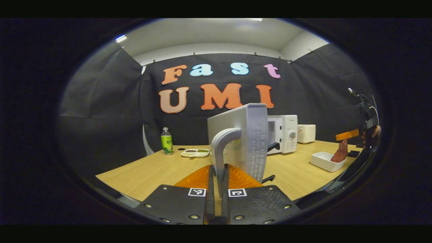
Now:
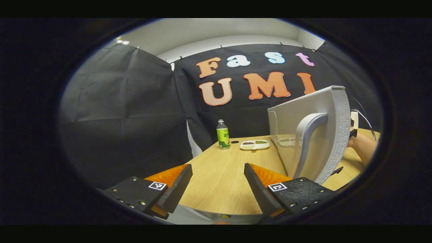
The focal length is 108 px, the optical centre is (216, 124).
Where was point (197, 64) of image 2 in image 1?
[164, 71]
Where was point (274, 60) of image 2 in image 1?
[237, 71]
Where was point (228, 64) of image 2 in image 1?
[191, 72]
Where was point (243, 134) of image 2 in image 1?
[191, 142]
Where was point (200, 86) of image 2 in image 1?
[160, 93]
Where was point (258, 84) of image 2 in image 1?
[213, 95]
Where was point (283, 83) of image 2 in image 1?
[238, 95]
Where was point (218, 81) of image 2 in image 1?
[177, 89]
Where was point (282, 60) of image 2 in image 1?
[246, 72]
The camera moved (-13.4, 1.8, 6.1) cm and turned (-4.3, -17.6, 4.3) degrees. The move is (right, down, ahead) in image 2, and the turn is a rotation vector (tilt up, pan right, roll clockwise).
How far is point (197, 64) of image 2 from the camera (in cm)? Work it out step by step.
Same point in image 1: (164, 71)
Lens distortion: too large to triangulate
Estimated depth ~ 98.6 cm
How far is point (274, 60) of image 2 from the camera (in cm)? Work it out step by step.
Same point in image 1: (237, 71)
Lens distortion: too large to triangulate
Estimated depth ~ 75.1 cm
